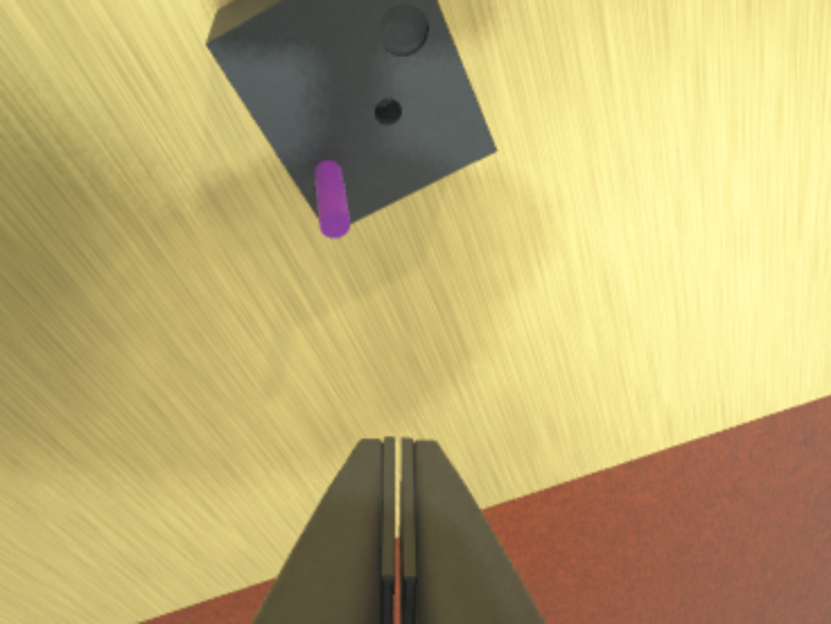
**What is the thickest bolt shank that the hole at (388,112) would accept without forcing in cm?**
1

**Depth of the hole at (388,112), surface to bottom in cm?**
2

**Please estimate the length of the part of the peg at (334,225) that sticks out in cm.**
4

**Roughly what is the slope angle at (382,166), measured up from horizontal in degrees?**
0

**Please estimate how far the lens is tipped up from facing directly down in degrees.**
39

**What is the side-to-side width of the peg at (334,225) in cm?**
1

